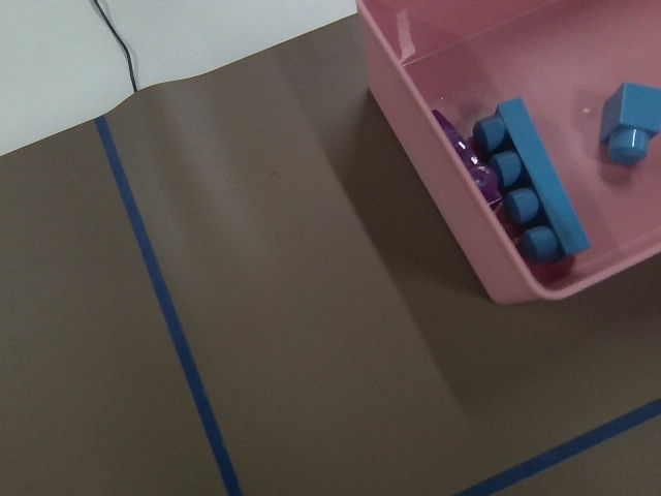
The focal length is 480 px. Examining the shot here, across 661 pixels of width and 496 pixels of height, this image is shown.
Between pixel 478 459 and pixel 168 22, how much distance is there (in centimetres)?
56.9

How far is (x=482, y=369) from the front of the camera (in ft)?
1.167

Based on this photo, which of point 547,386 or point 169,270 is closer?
point 547,386

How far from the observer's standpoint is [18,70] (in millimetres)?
567

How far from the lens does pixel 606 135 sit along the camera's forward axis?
0.382 metres

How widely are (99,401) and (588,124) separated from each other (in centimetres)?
44.8

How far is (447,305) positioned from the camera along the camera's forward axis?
36.9cm

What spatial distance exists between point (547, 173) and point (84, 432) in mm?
396

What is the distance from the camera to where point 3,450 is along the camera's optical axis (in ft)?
1.178

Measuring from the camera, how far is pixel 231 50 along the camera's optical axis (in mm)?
561

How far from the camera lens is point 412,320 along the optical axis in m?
0.367

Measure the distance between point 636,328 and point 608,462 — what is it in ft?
0.325

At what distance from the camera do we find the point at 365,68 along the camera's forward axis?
424 millimetres

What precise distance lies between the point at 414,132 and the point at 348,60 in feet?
0.406

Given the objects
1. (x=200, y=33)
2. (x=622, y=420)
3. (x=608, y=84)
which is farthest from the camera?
(x=200, y=33)

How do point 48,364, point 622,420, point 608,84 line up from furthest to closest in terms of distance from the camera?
point 608,84, point 48,364, point 622,420

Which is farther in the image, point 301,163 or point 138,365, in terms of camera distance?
point 301,163

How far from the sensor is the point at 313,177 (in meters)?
0.401

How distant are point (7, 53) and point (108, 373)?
1.471 feet

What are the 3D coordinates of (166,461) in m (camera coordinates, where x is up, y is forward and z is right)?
(-0.154, 0.351, -0.120)

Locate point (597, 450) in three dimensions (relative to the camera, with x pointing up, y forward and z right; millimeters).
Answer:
(-141, 338, 188)

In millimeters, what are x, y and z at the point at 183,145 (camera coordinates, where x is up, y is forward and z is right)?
(91, 414, -127)
